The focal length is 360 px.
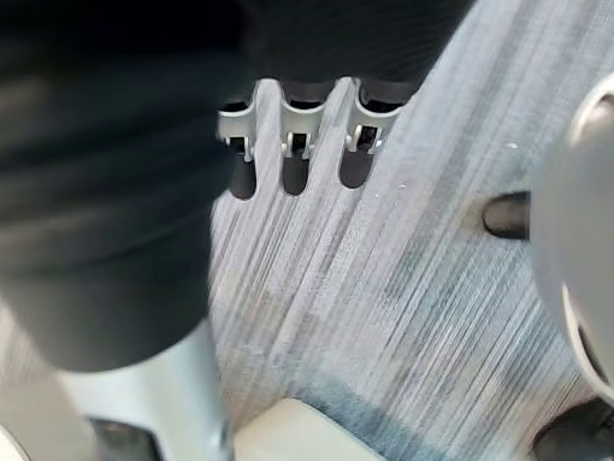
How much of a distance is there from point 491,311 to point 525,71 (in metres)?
0.326

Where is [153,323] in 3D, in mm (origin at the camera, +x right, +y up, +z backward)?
(-27, -16, -61)

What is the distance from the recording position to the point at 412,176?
22.16 inches

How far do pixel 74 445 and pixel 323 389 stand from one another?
468mm

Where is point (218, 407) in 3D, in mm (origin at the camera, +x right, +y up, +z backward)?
(-20, -40, -82)

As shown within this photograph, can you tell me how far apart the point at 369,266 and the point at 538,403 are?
0.280 metres

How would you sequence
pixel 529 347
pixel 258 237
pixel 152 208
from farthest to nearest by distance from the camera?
1. pixel 258 237
2. pixel 529 347
3. pixel 152 208

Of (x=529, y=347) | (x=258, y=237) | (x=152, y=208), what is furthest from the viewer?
(x=258, y=237)

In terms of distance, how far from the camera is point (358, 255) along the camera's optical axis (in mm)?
591

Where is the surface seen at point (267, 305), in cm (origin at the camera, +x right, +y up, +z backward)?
(-7.0, -13.3, -64.5)

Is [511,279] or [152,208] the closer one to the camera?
[152,208]

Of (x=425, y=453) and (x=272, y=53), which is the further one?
(x=425, y=453)

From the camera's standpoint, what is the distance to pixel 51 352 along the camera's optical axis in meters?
0.060

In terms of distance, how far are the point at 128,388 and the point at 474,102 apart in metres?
0.577

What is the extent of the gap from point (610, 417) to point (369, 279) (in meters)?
0.338

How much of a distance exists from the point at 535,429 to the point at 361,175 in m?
0.538

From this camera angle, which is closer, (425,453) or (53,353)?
(53,353)

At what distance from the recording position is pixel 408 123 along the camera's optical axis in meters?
0.562

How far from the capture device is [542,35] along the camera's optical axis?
50.3cm

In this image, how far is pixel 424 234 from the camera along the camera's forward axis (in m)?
0.559

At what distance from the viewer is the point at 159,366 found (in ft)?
0.212

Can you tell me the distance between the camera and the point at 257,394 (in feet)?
2.138

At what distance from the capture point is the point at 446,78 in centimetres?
54.4
